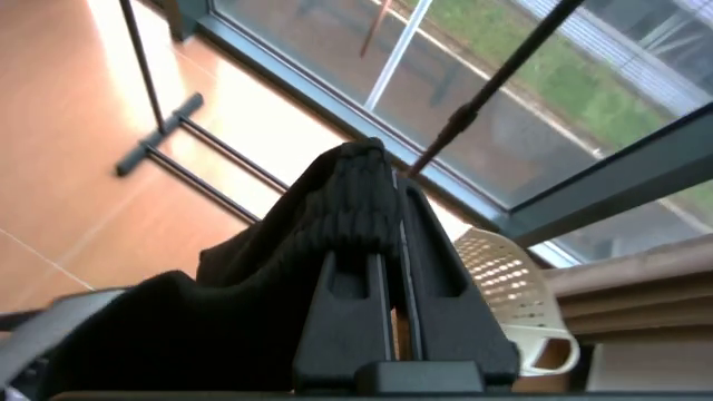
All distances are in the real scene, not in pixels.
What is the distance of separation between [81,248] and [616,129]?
5.191ft

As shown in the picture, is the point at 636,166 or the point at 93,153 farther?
the point at 93,153

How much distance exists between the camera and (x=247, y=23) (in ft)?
4.684

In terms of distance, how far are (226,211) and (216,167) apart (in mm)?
166

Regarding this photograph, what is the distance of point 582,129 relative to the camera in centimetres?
107.4

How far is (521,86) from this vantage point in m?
1.065

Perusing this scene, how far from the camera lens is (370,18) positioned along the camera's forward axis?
1.143 meters

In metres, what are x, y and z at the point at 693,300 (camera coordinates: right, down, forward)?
(0.852, 0.246, 0.913)

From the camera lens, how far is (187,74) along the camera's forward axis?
1375 millimetres

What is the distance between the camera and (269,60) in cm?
143.7

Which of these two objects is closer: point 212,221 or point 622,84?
point 622,84

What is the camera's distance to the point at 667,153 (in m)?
0.899

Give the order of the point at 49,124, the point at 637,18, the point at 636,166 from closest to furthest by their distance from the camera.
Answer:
1. the point at 637,18
2. the point at 636,166
3. the point at 49,124

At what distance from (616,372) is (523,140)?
84.3 centimetres

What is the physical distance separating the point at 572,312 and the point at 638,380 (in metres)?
0.266

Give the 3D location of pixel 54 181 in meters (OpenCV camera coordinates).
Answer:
(-0.924, -0.067, 1.098)

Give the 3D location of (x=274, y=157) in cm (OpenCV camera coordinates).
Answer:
(-30.1, -16.7, 134.7)

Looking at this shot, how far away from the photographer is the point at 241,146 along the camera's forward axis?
1327 millimetres

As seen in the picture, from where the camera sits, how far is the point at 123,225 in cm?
111.0

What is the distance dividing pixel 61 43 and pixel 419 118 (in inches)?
51.53

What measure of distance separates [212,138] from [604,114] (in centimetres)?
123.2

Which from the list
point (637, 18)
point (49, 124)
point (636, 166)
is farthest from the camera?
point (49, 124)
